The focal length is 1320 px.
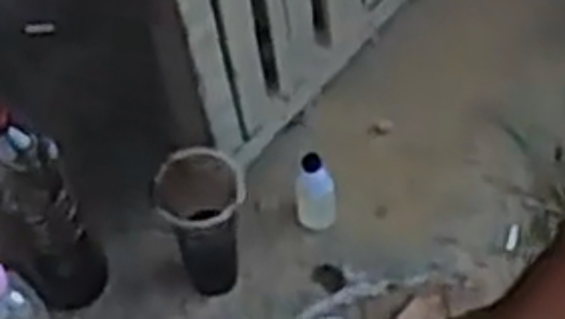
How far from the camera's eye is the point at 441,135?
5.173 feet

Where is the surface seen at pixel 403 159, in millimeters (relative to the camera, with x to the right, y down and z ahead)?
(140, 0, 1542)

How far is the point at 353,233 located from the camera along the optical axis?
143.8 cm

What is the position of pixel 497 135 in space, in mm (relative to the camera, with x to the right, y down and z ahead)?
(246, -27, 1527)

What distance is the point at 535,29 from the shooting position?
1.704m

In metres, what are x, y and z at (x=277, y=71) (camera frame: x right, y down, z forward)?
(-0.006, -0.093, 1.394)

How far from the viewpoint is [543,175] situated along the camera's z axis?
4.954 ft

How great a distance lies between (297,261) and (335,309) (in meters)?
0.067

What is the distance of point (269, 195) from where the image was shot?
58.38 inches

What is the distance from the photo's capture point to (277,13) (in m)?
1.341

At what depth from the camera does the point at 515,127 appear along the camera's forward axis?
1538mm

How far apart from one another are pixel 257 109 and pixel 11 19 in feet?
1.476

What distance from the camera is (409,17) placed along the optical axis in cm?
159.7

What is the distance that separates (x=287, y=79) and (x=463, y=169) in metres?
0.245

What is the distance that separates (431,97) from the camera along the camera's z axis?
159.1 cm
